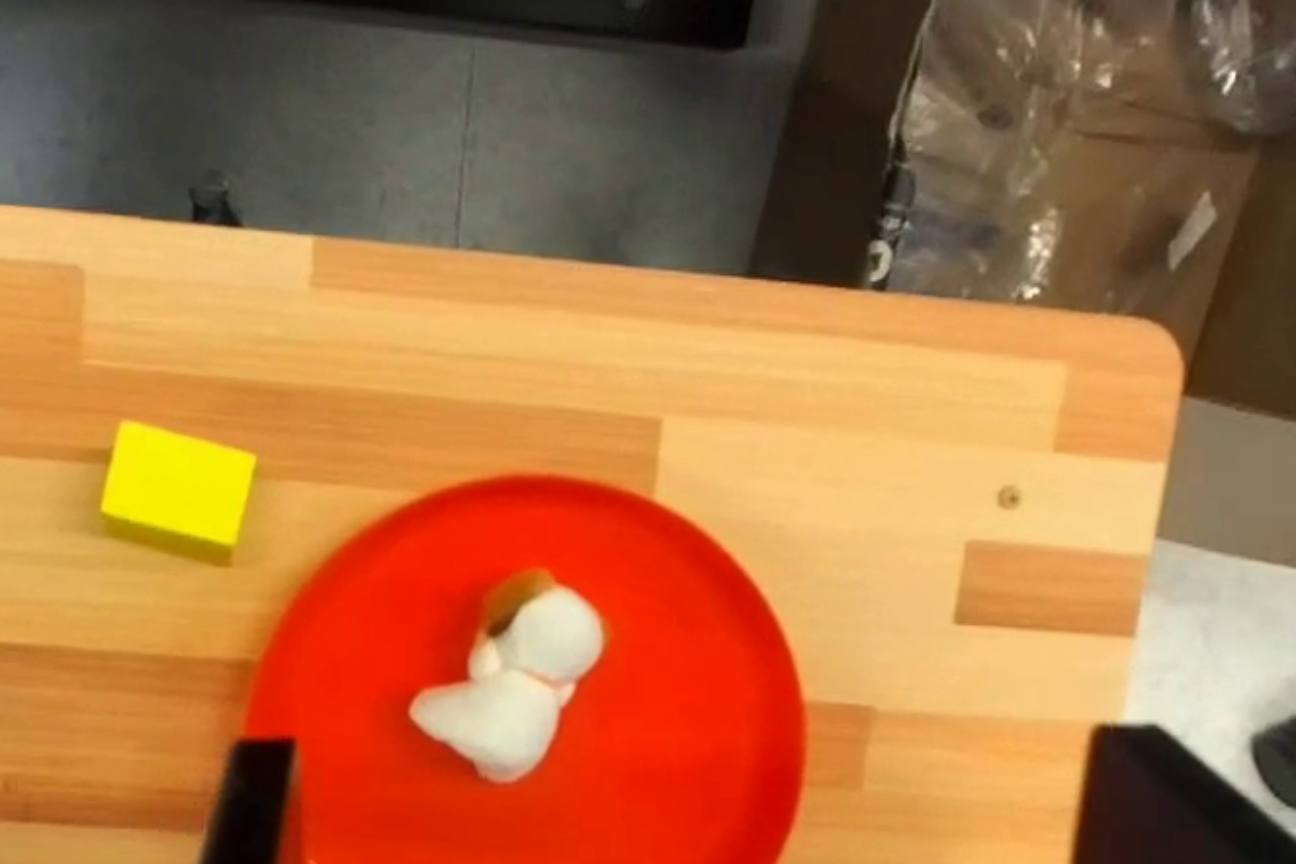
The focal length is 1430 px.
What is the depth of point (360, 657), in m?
0.475
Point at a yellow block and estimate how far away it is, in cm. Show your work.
Position in the image: (180, 483)
Endpoints: (105, 474), (245, 511)
Span in the image = sqrt((245 - 105)^2 + (511 - 474)^2) = 145 px
Real span: about 4.3 cm
Depth = focal length * real span / span in the image = 1430 * 4.3 / 145 = 42.4 cm
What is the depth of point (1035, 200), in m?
1.000
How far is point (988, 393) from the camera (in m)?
0.480
